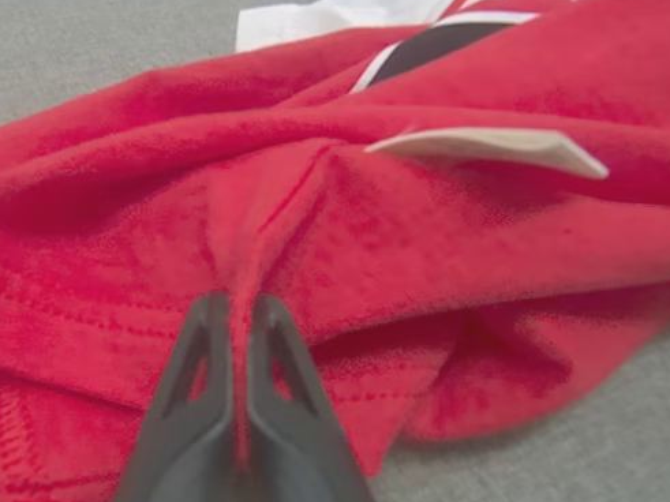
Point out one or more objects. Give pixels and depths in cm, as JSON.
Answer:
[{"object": "fabric", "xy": [332, 195], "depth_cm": 10.9}]

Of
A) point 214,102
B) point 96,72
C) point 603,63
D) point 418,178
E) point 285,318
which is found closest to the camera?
point 285,318

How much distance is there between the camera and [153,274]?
0.114 m

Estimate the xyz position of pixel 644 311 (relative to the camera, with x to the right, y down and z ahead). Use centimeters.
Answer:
(6.1, 1.2, 14.3)

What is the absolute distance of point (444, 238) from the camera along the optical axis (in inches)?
4.47

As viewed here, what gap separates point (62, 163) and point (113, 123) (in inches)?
2.05

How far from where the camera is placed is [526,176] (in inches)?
4.68

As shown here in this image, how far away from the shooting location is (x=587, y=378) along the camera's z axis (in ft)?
0.429

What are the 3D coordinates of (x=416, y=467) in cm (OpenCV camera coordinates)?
(1.5, 3.9, 12.7)

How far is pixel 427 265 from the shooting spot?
11.2 cm

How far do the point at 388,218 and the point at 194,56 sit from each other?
0.459 feet

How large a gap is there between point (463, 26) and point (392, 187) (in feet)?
0.184

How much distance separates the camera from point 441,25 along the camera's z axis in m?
0.151

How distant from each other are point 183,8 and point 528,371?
0.198 meters

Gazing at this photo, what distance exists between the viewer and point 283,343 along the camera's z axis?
8.7cm

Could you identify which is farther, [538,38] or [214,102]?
[214,102]

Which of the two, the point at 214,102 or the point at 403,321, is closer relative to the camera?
the point at 403,321

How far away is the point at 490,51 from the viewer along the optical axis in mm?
136
